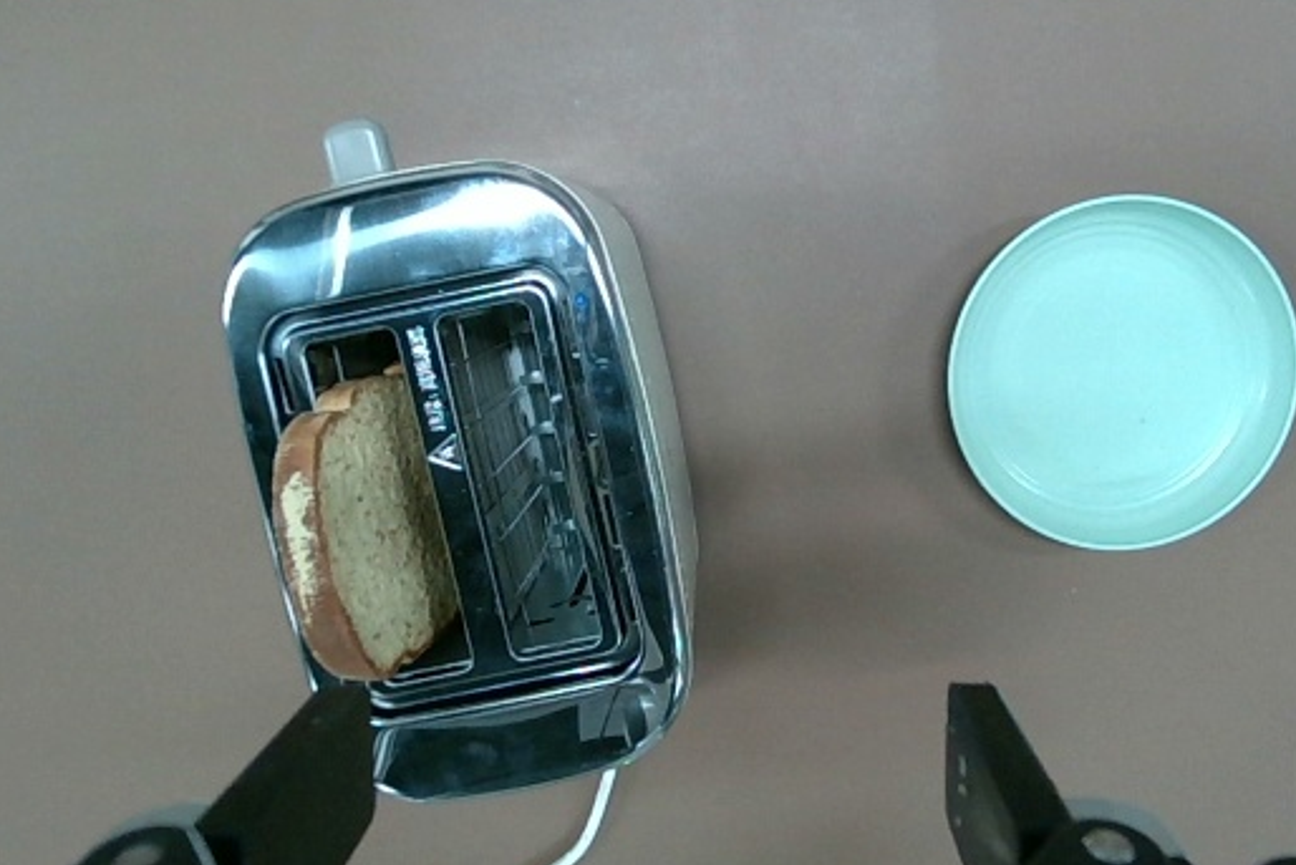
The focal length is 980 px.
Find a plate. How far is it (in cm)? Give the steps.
Position in the image: (1123, 374)
Edges: (1124, 195), (1124, 548)
Size in the image = 548 − 195 = 353 px
Actual size ≈ 19.9 cm
Distance from the camera = focal length × actual size / size in the image = 980 × 19.9 / 353 = 55.2 cm
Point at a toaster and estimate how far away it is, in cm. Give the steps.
Position in the image: (477, 276)
Edges: (413, 170), (528, 785)
Size in the image = √((528 − 413)² + (785 − 170)²) = 626 px
Actual size ≈ 24.5 cm
Distance from the camera = focal length × actual size / size in the image = 980 × 24.5 / 626 = 38.4 cm
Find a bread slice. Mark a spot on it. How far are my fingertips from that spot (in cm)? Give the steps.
Where the fingertips would meet: at (662, 705), depth ≈ 16.4 cm
Bread slice: at (359, 538), depth ≈ 35.1 cm
Ahead = object depth − fingertip depth = 35.1 − 16.4 = 18.7 cm
Right of the fingertips ≈ -12.1 cm
Down from the fingertips ≈ 1.1 cm
Distance = √(ahead² + right² + down²) = √(18.7² + (-12.1)² + 1.1²) = 22.3 cm
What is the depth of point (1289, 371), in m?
0.544
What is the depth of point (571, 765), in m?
0.389
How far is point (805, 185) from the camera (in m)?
0.547
